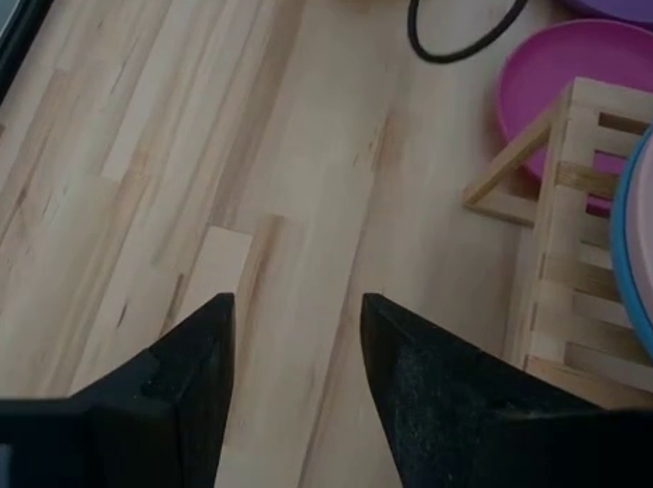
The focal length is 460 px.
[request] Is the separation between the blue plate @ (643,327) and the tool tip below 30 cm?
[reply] yep
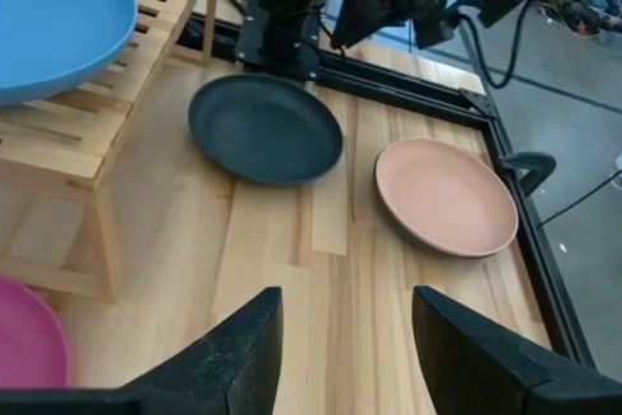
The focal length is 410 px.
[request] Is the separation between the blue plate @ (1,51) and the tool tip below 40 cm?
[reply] yep
